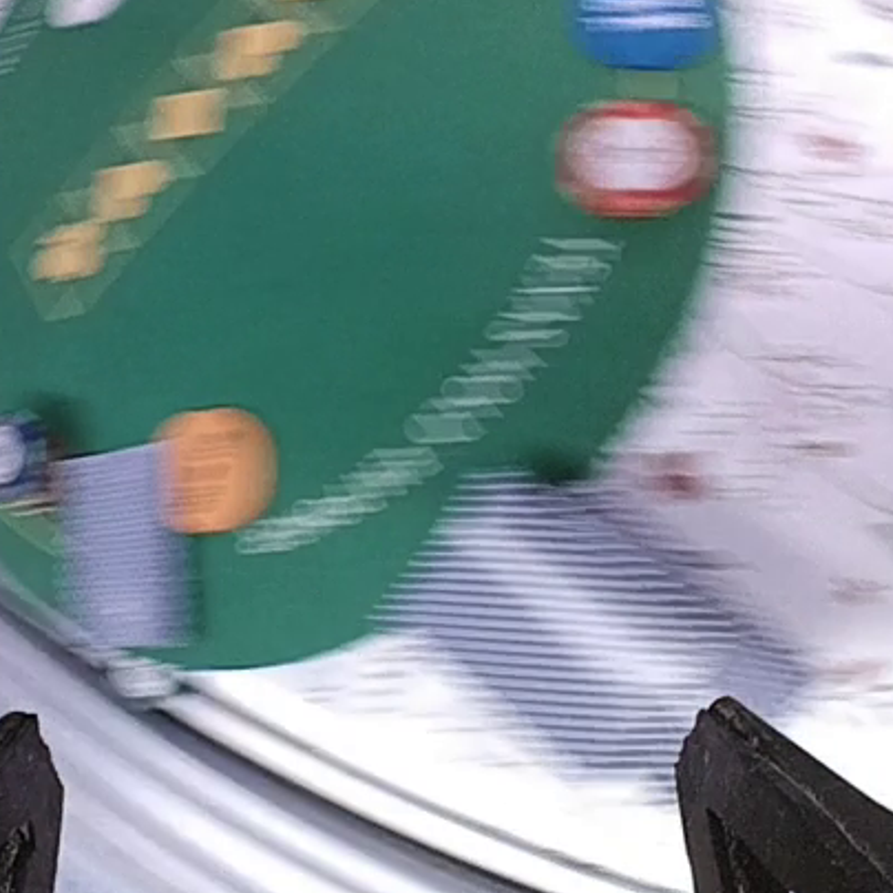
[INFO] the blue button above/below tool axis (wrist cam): 10.2 centimeters up
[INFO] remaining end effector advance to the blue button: 21.0 centimeters
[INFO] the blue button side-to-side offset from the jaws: 10.3 centimeters right
